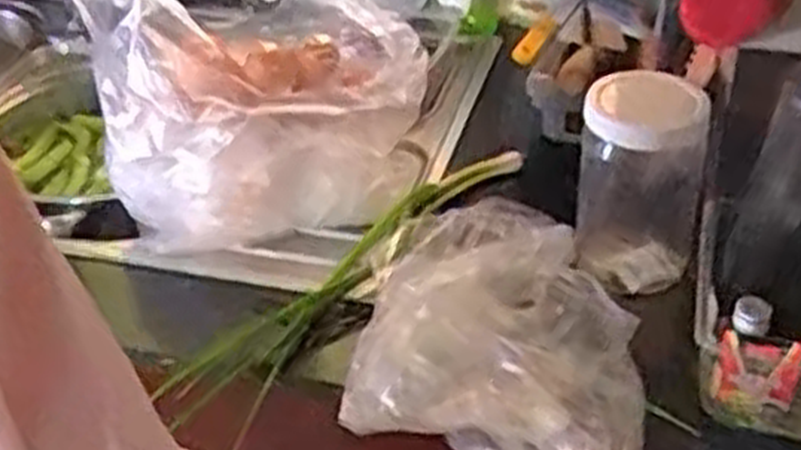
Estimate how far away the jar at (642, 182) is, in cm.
84.1
